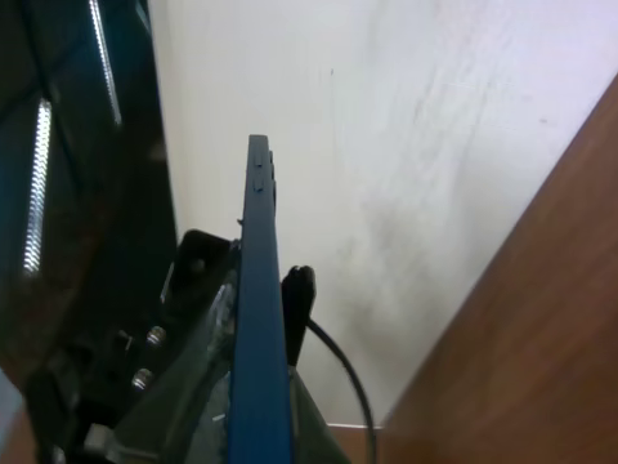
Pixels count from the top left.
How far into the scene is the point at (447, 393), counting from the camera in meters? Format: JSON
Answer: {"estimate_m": 0.61}
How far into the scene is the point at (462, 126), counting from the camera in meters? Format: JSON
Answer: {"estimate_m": 0.40}
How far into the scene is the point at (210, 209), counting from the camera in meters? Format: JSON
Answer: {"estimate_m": 0.48}
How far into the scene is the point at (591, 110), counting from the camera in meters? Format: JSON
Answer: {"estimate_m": 0.39}
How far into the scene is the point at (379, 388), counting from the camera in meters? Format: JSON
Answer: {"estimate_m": 0.78}
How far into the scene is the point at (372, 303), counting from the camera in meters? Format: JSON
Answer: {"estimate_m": 0.60}
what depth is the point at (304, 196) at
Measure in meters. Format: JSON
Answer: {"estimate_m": 0.47}
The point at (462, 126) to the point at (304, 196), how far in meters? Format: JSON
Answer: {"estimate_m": 0.17}
